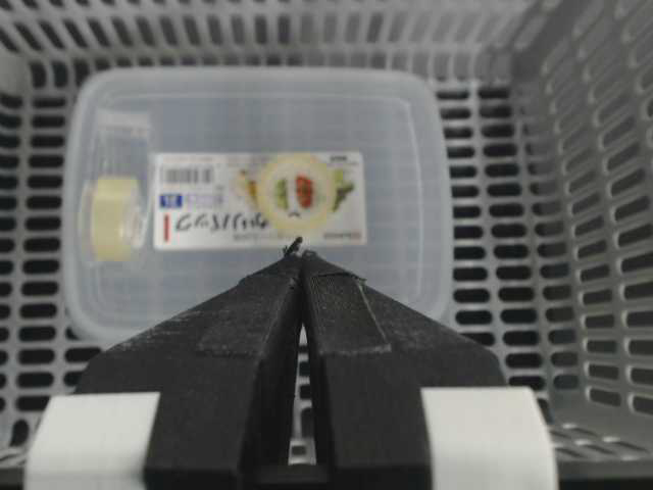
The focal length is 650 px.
1. Compare the depth of the surface at (x=163, y=262) and the surface at (x=218, y=421). Which is farther?
a: the surface at (x=218, y=421) b: the surface at (x=163, y=262)
b
2. depth of the pack at pixel (x=255, y=133)
a: 36 cm b: 19 cm
a
3. What's the distance from my viewpoint to the surface at (x=170, y=266)?
a: 16 cm b: 34 cm
b
